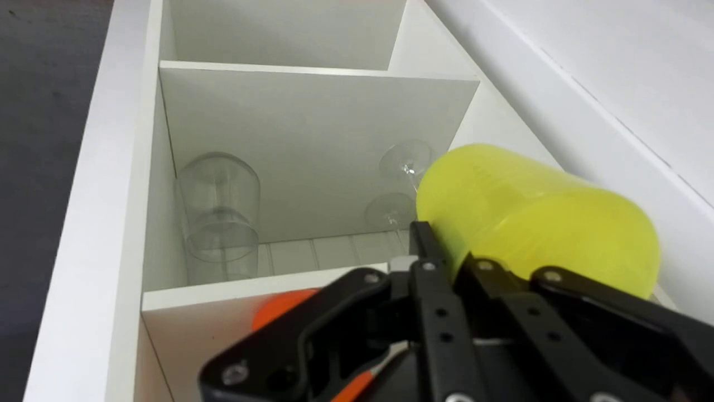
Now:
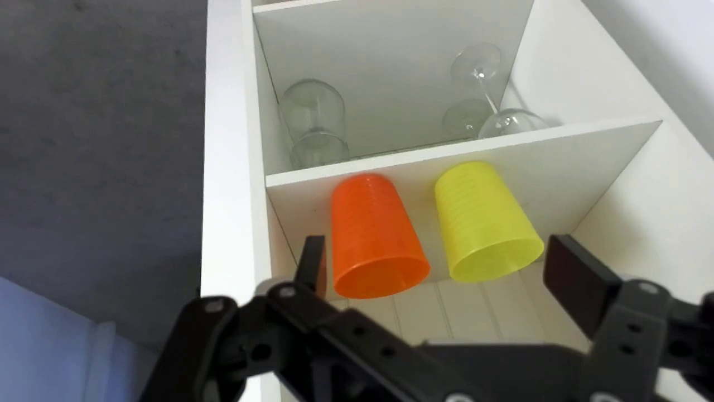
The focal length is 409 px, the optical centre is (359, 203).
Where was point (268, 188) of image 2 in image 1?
[144, 313]
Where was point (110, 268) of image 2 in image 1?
out of view
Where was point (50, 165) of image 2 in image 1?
out of view
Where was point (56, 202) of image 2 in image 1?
out of view
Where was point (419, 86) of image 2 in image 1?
[346, 174]
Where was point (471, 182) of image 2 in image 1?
hidden
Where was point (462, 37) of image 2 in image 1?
[396, 131]
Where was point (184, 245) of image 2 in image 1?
[24, 320]
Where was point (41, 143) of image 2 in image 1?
out of view
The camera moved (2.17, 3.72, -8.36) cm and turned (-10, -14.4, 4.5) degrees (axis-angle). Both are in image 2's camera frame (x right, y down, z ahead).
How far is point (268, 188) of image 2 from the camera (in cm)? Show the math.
Match in image 1: (144, 313)
Lens distortion: small
Without the rotation = (144, 313) rotated by (10, 14.4, -4.5) degrees = (272, 243)
Shift in y = 243 - 188 = 55 px
Pixels from centre = 243 - 203 = 40 px
Depth = (focal length · move down - pixels from centre · move ahead) / shift = (409 · 3.72 - 40 · (-8.36)) / 55 = (1521.48 - (-334.4)) / 55 = 1855.88 / 55 = 33.7 cm
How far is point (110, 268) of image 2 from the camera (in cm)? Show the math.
Match in image 1: out of view, so can't triangulate
Depth ≈ 301.3 cm
